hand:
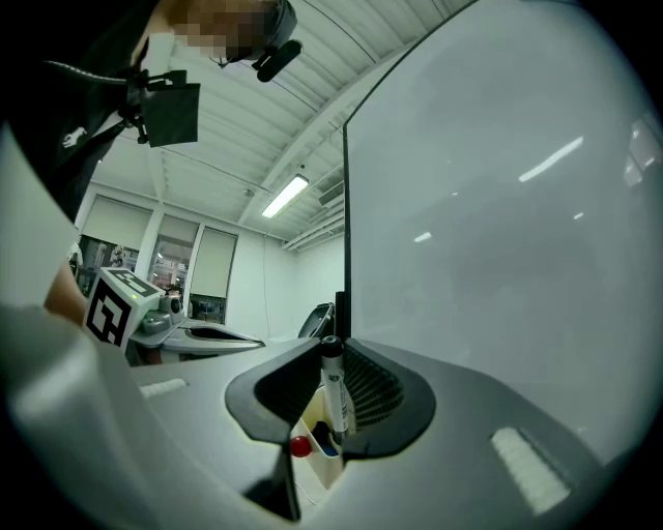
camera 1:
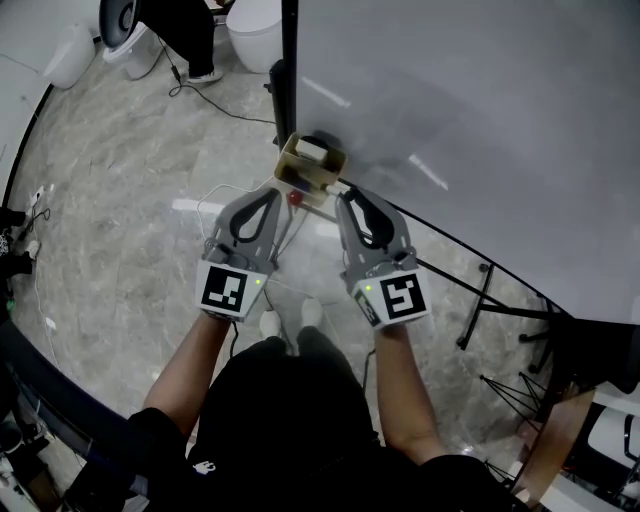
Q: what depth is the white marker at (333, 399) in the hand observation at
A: 11.3cm or so.
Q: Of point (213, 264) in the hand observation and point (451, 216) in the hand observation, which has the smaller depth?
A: Point (451, 216) in the hand observation, by the look of it.
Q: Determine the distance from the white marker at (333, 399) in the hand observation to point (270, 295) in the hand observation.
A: Looks like 353.6cm.
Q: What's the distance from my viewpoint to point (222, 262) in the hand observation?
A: Point (222, 262) in the hand observation sits about 277.9cm away.
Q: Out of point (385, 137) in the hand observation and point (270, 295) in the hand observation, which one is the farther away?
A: Probably point (270, 295) in the hand observation.
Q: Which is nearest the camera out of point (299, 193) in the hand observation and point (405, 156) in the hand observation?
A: Point (405, 156) in the hand observation is in front.
